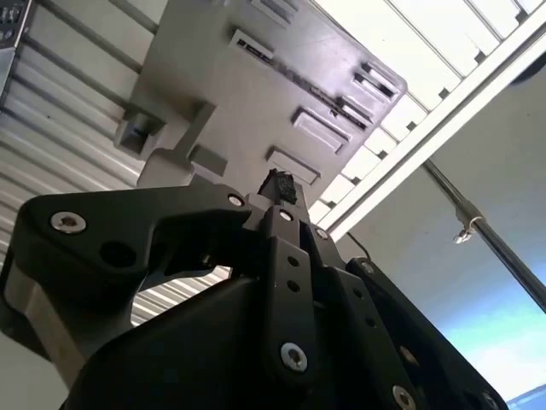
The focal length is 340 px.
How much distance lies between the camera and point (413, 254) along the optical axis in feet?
4.867

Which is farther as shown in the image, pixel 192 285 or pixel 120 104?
pixel 192 285

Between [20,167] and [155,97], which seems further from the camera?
[20,167]

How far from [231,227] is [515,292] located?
6.464ft

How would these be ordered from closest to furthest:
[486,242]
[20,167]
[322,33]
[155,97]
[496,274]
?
[322,33], [155,97], [20,167], [486,242], [496,274]

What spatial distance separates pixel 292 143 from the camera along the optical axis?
340 millimetres

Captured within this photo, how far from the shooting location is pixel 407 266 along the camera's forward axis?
1.523m

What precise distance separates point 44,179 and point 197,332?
15.65 inches

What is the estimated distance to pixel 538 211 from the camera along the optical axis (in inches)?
52.33

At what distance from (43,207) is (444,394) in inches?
3.80

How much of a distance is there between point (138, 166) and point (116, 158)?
2.4 cm

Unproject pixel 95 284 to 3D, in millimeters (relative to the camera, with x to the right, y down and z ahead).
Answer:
(-34, 15, 64)

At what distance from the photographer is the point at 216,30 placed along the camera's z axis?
0.949ft

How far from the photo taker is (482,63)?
11.97 inches

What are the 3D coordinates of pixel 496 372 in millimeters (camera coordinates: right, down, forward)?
(1360, 1021, 2027)

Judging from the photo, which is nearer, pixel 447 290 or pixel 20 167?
pixel 20 167

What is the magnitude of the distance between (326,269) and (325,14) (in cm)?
26.0

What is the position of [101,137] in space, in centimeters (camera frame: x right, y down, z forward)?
(-17.7, -7.0, 35.0)

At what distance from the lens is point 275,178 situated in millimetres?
153

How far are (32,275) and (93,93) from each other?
31.2 cm

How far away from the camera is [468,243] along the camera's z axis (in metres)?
1.444

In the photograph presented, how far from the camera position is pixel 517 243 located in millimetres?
1426

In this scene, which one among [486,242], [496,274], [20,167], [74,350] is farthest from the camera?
[496,274]
